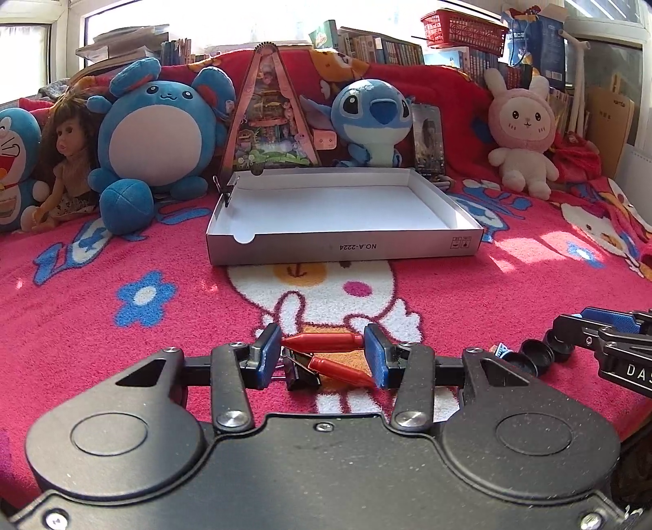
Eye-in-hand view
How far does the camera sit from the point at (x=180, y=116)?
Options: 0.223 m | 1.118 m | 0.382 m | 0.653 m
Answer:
0.382 m
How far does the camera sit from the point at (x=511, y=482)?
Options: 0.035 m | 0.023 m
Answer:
0.035 m
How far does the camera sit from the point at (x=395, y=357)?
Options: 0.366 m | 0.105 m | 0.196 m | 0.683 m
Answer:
0.105 m
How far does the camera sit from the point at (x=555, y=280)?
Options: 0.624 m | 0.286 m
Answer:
0.286 m
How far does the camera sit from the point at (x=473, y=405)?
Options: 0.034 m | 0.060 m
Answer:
0.060 m
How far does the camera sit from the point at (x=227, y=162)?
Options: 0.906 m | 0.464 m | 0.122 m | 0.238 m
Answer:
0.464 m
